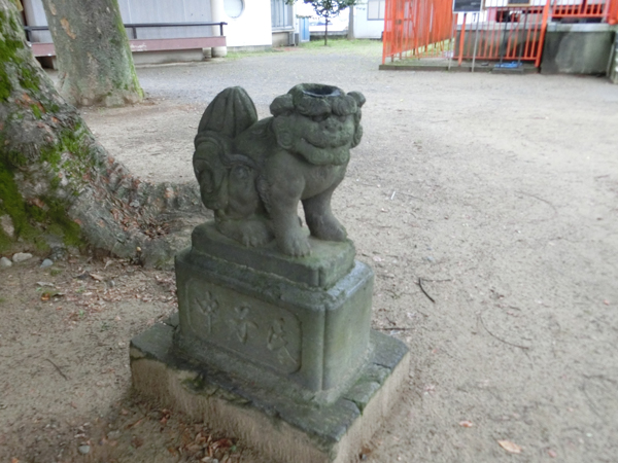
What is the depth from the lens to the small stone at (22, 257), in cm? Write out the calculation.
Edge pixels: (12, 260), (31, 254)
True size across the view ~ 13.1 cm
Size in pixels = sqrt((31 - 12)**2 + (260 - 254)**2) = 20 px
Focal length ~ 520 px
Depth = focal length * true size / size in pixels = 520 * 13.1 / 20 = 340.6 cm
